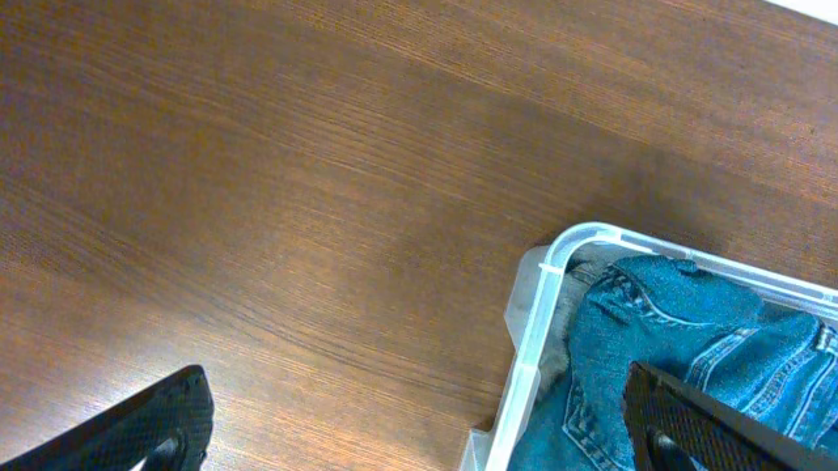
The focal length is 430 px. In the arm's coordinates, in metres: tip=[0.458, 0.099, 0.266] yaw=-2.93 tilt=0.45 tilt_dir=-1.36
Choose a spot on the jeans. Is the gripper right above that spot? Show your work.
Jeans: pixel (668, 315)
Where the gripper would land: (418, 273)
Offset right in the image ≈ 0.140 m
Offset up in the image ≈ -0.010 m
Image right, in the arm's axes = (cos(yaw), sin(yaw)) = (cos(-2.93), sin(-2.93)) = (-0.978, -0.210)
Image up, in the arm's axes = (-sin(yaw), cos(yaw)) = (0.210, -0.978)
Move = offset right × image right + offset up × image up = 0.140 × (-0.978, -0.210) + (-0.010) × (0.210, -0.978) = (-0.139, -0.020) m
Target = tip + move = (0.458, 0.099) + (-0.139, -0.020) = (0.319, 0.079) m
Length of the move = √((-0.139)² + (-0.020)²) = 0.140 m
Lined up (within 0.02 m)? 0.140 ≥ 0.02, so no
